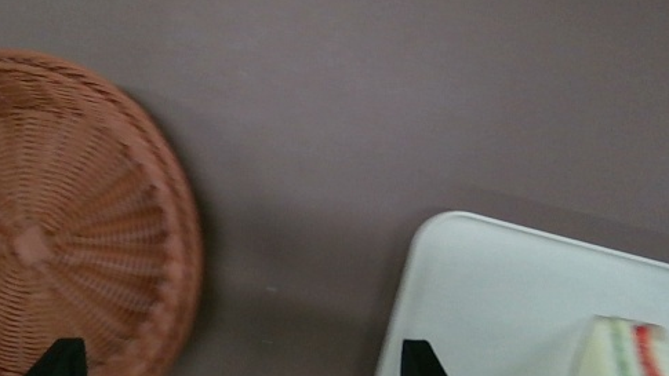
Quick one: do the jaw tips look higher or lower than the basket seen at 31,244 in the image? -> Lower
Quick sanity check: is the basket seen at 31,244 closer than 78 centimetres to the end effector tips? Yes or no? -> Yes
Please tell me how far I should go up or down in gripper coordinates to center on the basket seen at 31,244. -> Down 4.5 centimetres
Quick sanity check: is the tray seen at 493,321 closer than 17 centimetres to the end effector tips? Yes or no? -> No
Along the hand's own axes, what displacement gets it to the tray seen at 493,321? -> Right 17.0 centimetres / down 9.9 centimetres / forward 23.0 centimetres
